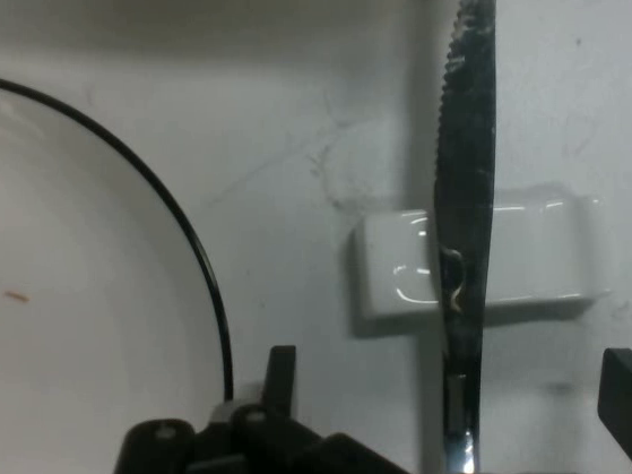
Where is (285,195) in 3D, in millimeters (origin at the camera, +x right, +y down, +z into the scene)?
(-10, -13, 215)

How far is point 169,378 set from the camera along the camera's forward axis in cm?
20.2

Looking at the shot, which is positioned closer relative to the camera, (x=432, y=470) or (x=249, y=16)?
(x=432, y=470)

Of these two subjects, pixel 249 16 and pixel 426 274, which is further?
pixel 249 16

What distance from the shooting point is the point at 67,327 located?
20.5 centimetres

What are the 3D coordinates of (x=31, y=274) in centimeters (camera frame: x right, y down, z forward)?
(-8.5, 1.1, 20.8)

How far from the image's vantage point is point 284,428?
0.12 m

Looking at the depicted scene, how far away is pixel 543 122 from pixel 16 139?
16.6 centimetres

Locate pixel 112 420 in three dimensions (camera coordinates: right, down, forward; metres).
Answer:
(-0.059, 0.053, 0.200)

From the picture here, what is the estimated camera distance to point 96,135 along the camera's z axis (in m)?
0.20

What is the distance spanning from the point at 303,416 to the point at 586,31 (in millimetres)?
155

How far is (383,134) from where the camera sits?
22.0cm

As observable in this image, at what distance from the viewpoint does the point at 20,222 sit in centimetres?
21.1

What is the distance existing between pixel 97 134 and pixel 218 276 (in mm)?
54

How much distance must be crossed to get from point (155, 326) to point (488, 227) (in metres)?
0.10

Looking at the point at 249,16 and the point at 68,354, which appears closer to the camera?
the point at 68,354

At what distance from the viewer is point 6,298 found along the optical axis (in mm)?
207

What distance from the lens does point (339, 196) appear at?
0.21 m

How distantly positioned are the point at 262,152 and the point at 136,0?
0.07 metres

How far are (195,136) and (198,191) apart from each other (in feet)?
0.06

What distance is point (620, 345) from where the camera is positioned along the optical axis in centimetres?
20.7
